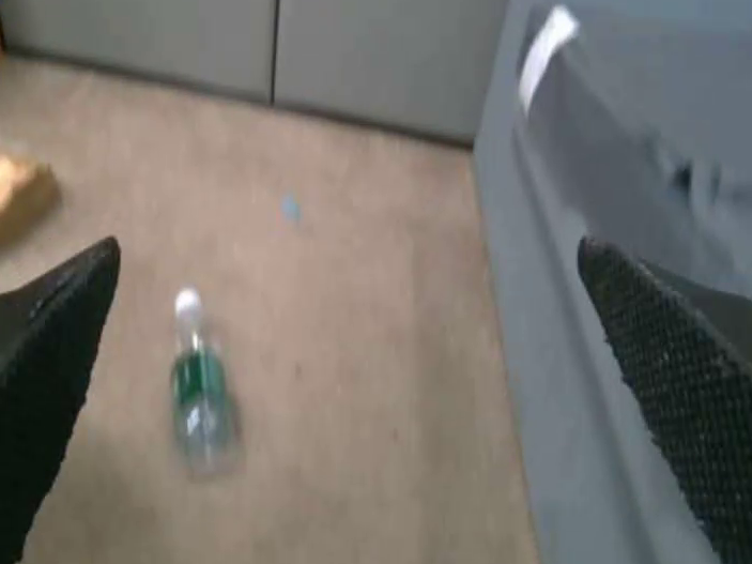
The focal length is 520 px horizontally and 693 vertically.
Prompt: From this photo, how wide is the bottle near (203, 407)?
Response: The width of the bottle near (203, 407) is 5.7 centimetres.

